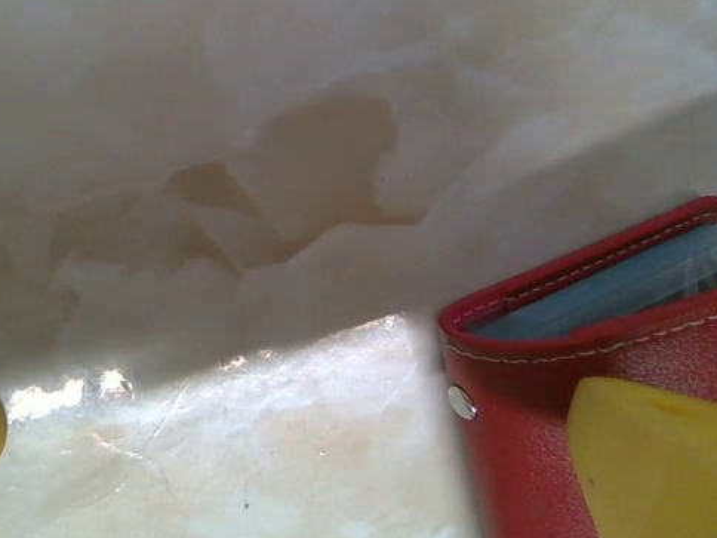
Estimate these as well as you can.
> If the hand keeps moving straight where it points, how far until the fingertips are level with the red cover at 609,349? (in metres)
0.006 m.
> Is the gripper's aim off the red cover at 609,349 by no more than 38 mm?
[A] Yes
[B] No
[B] No
